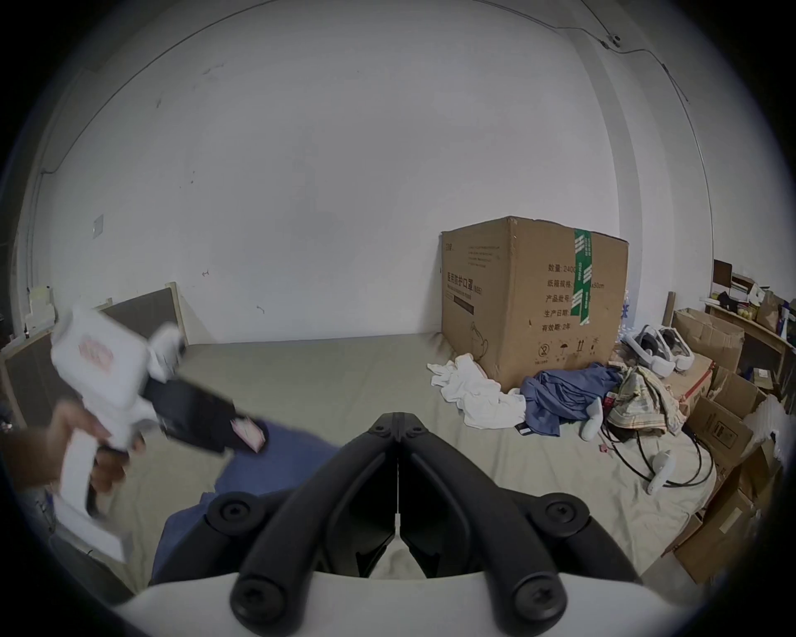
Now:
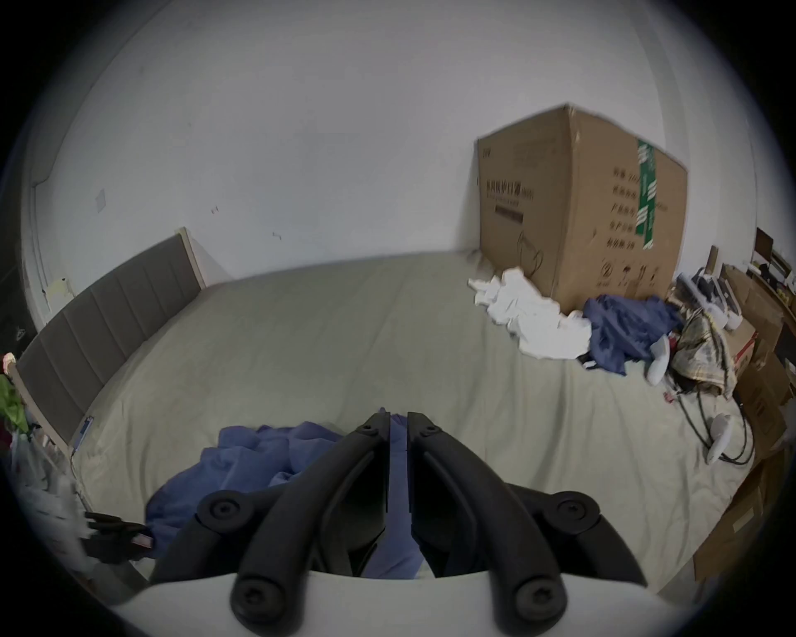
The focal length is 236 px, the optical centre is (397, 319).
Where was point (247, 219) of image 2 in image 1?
[235, 288]
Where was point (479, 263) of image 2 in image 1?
[439, 346]
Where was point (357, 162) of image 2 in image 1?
[337, 251]
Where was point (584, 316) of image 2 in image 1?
[520, 392]
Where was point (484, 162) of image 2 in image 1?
[446, 254]
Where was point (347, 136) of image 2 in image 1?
[330, 225]
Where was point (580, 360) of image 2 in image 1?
[517, 428]
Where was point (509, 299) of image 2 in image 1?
[459, 381]
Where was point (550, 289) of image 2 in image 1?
[493, 371]
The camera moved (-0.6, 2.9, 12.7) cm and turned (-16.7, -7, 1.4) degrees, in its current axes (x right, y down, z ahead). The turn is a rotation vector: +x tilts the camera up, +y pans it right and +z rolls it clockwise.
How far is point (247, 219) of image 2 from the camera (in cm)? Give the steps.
Match in image 1: (235, 288)
Lens distortion: too large to triangulate
Depth by eye ≈ 91.8 cm
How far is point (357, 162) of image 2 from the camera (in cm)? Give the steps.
Match in image 1: (337, 251)
Lens distortion: too large to triangulate
Depth by eye ≈ 81.3 cm
